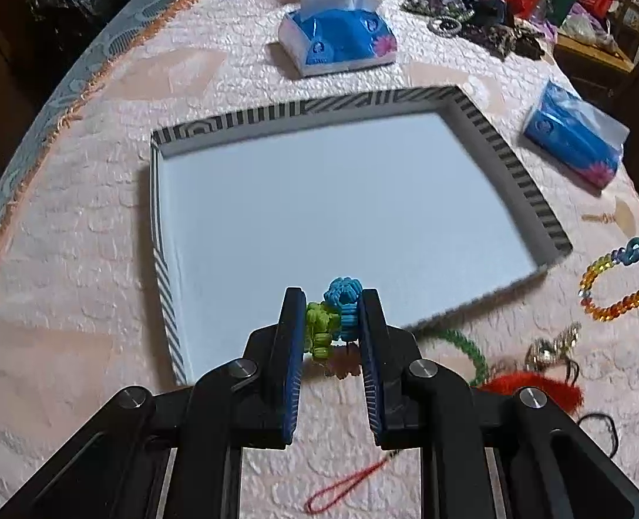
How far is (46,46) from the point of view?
0.495m

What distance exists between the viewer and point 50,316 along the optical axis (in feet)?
0.794

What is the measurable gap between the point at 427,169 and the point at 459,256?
96mm

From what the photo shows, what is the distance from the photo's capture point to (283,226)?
296mm

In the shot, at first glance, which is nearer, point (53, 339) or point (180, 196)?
point (53, 339)

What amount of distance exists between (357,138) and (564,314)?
0.267 meters

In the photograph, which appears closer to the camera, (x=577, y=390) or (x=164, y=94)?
(x=577, y=390)

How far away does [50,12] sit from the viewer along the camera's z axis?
43.7 cm

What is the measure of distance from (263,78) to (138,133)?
162 millimetres

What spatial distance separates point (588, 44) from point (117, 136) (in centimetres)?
228.7

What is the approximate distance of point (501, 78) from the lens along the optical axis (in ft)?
1.451

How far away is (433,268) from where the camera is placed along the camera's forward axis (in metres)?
0.289

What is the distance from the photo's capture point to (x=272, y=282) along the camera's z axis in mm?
274

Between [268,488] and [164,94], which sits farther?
[164,94]

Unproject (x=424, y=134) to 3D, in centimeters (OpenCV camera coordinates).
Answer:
(11.2, -13.2, 35.8)

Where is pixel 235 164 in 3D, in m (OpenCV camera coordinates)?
(-0.079, -0.087, 0.321)

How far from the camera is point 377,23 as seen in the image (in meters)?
0.385
